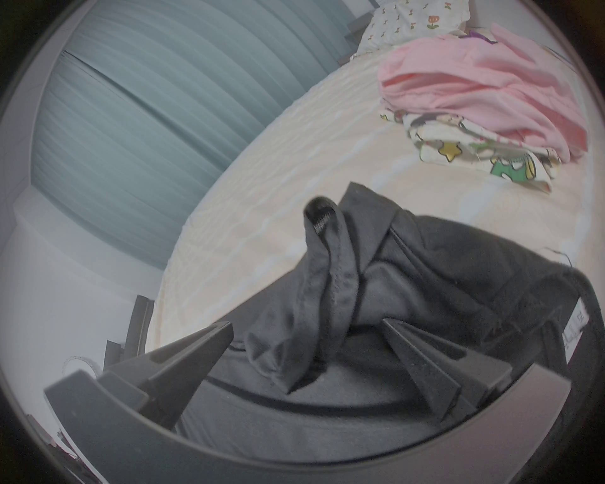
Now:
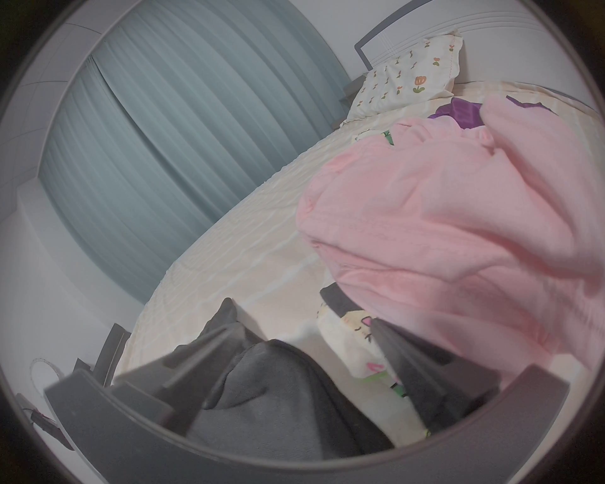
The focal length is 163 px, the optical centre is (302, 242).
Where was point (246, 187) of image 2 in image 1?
[253, 129]
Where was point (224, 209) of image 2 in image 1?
[233, 156]
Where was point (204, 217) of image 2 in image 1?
[212, 166]
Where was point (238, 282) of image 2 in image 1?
[296, 172]
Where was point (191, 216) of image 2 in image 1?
[199, 168]
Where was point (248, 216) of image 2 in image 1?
[274, 141]
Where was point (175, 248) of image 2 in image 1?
[187, 206]
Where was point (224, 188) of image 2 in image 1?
[230, 134]
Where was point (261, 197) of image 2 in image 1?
[282, 126]
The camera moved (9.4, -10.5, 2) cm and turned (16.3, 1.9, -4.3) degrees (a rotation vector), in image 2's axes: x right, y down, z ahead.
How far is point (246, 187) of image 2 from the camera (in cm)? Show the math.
In image 1: (253, 129)
Lens distortion: too large to triangulate
Depth ≈ 122.9 cm
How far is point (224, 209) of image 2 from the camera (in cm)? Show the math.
In image 1: (233, 156)
Lens distortion: too large to triangulate
Depth ≈ 127.9 cm
